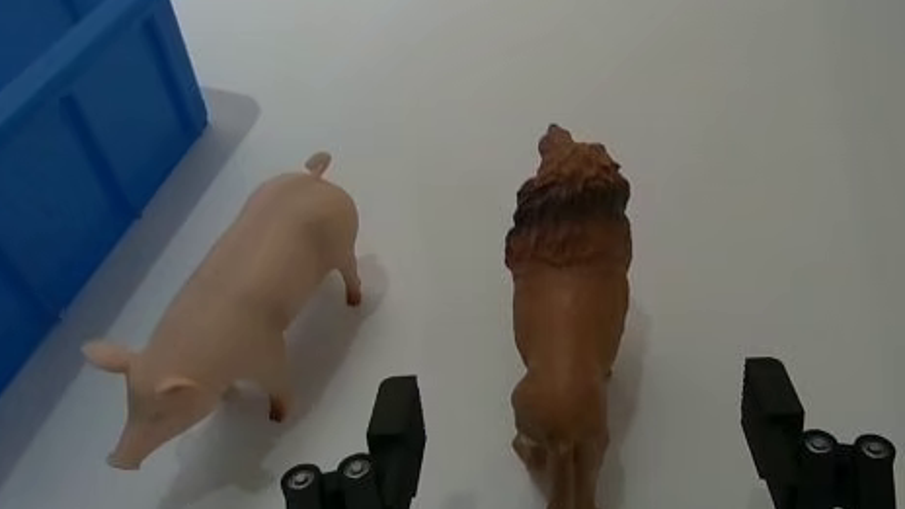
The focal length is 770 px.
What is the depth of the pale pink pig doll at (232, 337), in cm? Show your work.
Actual span ≈ 8.4 cm
Edge pixels: (117, 442), (358, 223)
Span in pixels = √((358 - 117)² + (442 - 223)²) = 326 px
Distance = focal length · actual span / span in pixels = 770 · 8.4 / 326 = 19.8 cm
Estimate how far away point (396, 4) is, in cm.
39.0
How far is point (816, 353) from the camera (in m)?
0.24
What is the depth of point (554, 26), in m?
0.38
